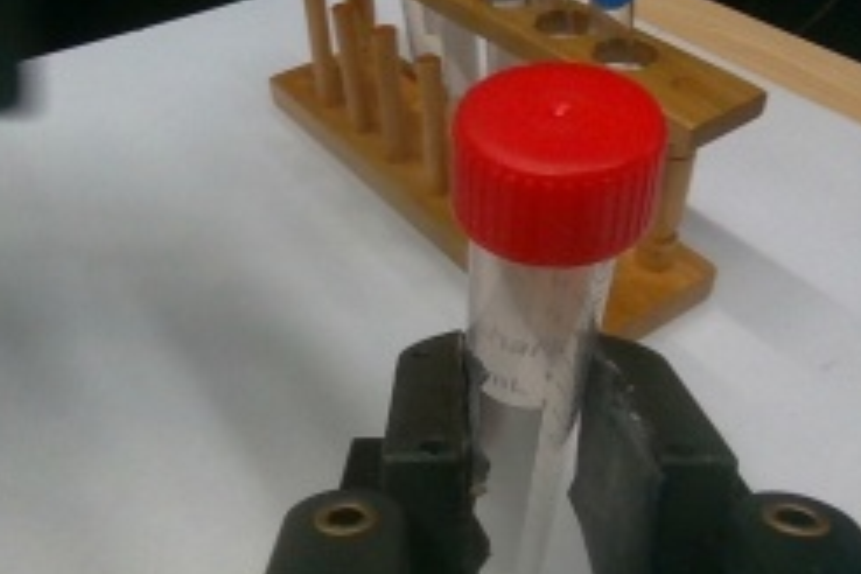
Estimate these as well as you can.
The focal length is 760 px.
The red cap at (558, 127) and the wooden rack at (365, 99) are 12.0 inches apart.
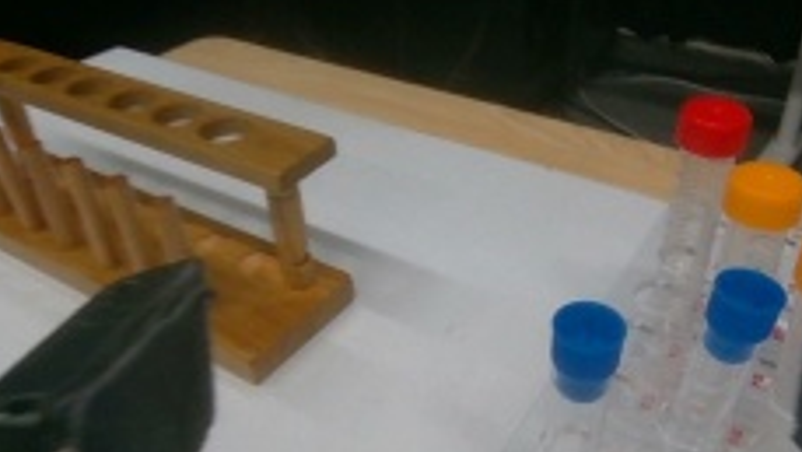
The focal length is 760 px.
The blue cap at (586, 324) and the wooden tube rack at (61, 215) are 11.6 inches apart.
